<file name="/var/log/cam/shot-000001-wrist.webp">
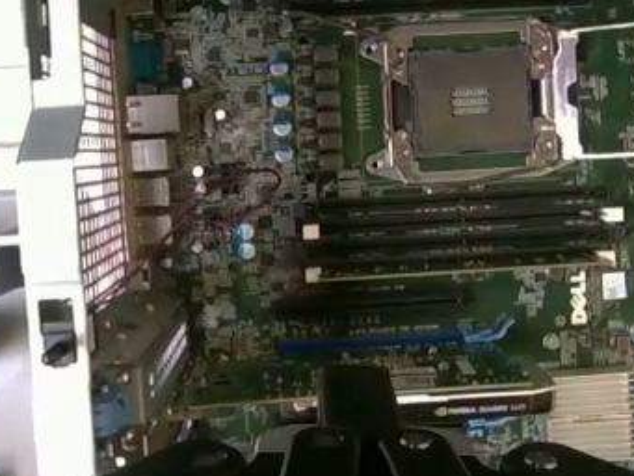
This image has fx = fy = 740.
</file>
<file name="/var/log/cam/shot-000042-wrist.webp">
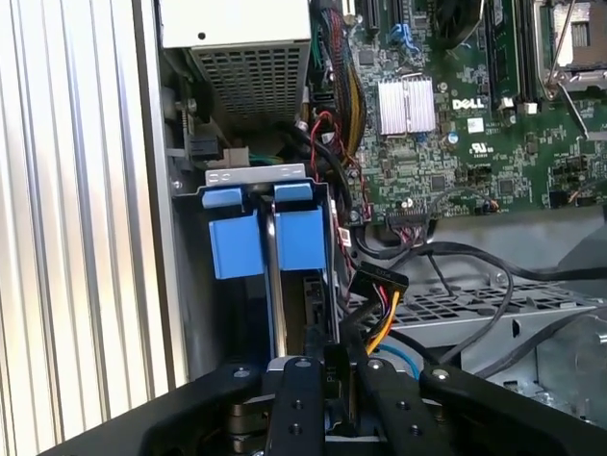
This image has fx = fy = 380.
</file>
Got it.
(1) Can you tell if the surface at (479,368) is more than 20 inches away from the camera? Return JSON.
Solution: {"result": false}
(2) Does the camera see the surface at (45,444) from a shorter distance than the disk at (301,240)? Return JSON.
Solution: {"result": false}
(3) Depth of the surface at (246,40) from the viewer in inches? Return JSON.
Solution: {"result_in": 6.3}
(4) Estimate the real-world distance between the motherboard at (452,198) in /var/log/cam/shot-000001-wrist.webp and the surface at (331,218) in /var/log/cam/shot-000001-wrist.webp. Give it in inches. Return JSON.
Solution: {"result_in": 2.3}
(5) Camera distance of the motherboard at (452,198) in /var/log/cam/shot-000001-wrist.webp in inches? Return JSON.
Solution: {"result_in": 14.1}
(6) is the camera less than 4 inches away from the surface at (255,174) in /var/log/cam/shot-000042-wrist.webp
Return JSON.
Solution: {"result": false}
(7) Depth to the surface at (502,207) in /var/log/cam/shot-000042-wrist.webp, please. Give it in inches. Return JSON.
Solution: {"result_in": 12.5}
